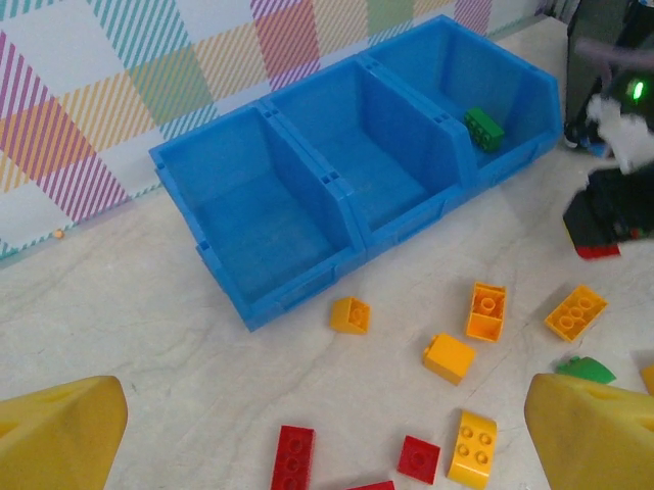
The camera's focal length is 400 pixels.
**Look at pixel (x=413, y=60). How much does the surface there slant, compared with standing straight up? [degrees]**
~3°

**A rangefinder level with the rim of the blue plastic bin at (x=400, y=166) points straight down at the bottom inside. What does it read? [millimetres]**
~107mm

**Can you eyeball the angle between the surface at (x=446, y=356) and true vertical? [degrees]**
~86°

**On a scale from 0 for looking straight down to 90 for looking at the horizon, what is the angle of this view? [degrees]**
~34°

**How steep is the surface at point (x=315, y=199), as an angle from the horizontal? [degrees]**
~89°

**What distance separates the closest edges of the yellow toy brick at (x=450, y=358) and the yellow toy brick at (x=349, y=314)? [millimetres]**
~66mm

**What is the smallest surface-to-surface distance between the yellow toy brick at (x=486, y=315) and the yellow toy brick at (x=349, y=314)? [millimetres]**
~101mm

